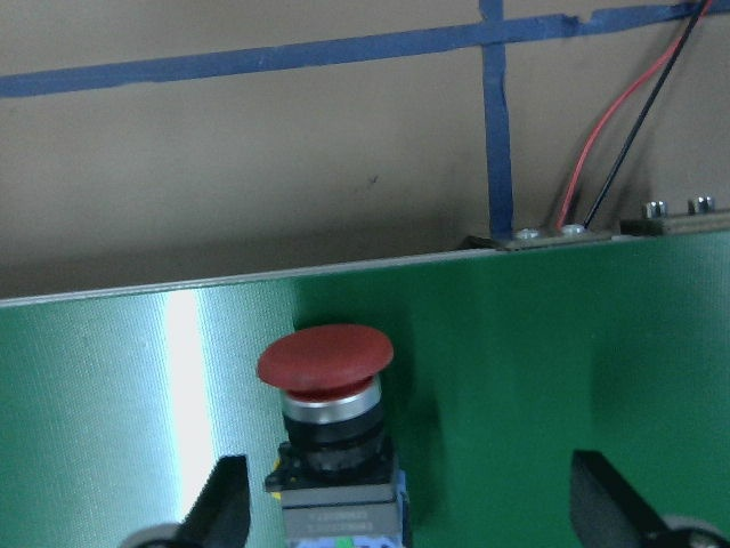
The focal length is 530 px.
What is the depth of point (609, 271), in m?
0.165
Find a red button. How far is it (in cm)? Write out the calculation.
Pixel: (325, 362)
Endpoints: (259, 361), (390, 361)
Size in the image = 390 - 259 = 131 px
Physical size ≈ 3.9 cm
Distance = focal length * physical size / size in the image = 530 * 3.9 / 131 = 15.8 cm
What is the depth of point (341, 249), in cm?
24.1
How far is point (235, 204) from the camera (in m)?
0.241
